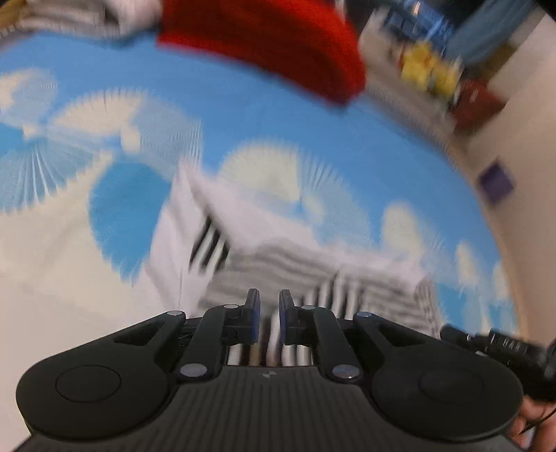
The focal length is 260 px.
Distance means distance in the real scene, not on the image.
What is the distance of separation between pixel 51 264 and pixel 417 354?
29.8 centimetres

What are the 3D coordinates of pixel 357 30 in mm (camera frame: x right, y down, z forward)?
(275, -649, 612)

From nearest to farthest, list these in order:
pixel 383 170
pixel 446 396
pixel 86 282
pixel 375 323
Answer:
pixel 446 396 → pixel 375 323 → pixel 86 282 → pixel 383 170

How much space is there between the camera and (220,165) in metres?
0.37

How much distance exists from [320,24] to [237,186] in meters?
0.45

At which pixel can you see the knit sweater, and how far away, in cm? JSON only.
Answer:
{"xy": [278, 41], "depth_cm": 49.8}

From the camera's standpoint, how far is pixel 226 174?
14.25 inches

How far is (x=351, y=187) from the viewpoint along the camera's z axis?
48.9 centimetres

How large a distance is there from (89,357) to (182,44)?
0.71 meters

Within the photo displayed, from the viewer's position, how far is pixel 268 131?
467mm

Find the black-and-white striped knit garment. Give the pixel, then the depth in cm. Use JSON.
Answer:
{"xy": [312, 267], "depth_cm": 31.7}

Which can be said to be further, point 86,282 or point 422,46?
point 422,46

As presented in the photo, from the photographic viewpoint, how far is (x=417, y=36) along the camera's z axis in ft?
4.25

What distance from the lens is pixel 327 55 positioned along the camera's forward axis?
1.680 feet

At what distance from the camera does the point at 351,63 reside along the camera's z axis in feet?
1.76

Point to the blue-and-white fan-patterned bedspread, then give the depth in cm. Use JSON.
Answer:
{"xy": [243, 114], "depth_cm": 46.3}

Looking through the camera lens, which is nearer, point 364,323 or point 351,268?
point 364,323

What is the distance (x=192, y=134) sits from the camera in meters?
0.37

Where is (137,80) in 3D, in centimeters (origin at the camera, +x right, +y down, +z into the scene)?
(-26.2, -29.3, 38.9)

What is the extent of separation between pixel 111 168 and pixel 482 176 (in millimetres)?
1607
